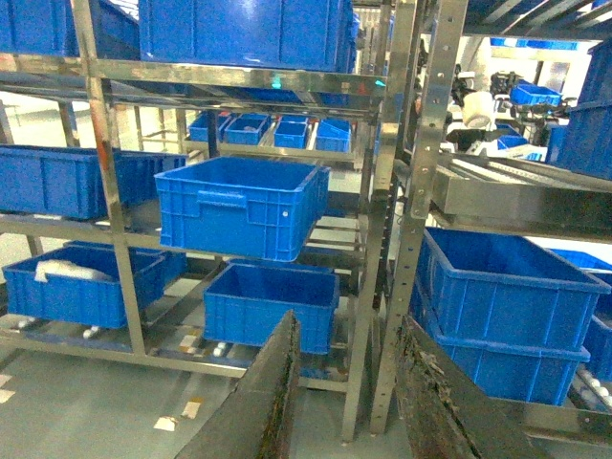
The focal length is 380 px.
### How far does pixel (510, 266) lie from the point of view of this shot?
Pixel (510, 266) sits about 116.0 cm away.

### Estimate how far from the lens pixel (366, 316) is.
97.9 cm from the camera.

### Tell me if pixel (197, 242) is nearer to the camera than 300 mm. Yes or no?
no

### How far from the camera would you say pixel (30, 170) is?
The depth is 100.1 cm.

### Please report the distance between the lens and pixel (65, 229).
97.6 cm, roughly.

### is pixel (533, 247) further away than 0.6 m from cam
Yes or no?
yes

